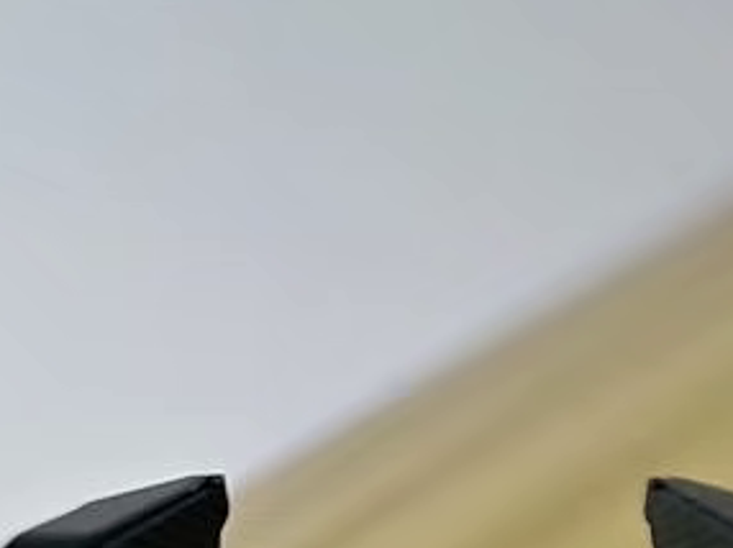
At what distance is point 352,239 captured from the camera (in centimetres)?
62.4

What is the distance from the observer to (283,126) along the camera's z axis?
0.609 meters

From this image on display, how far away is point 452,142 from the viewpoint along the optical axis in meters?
0.650

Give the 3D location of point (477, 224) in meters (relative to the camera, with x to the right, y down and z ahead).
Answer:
(0.094, -0.040, 0.657)

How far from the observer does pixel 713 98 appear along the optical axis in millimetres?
733

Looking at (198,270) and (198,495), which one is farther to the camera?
(198,270)

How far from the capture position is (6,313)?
1.800 feet

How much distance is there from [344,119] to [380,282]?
0.127 m

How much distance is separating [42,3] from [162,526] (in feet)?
1.830

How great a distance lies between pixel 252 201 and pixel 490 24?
24.3cm

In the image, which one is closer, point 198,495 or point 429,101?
point 198,495

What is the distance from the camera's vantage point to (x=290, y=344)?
2.002 feet

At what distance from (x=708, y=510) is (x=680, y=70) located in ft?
2.353

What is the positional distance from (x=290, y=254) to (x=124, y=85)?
159 mm

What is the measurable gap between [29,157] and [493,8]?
1.210 feet

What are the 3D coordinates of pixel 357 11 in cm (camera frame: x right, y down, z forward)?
(-0.5, -19.4, 62.9)

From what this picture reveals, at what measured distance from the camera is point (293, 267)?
610mm

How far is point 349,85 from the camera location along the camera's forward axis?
62.5 cm

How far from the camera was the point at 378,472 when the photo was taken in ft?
1.791

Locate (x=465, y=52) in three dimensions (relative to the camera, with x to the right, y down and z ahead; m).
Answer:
(0.080, -0.173, 0.654)
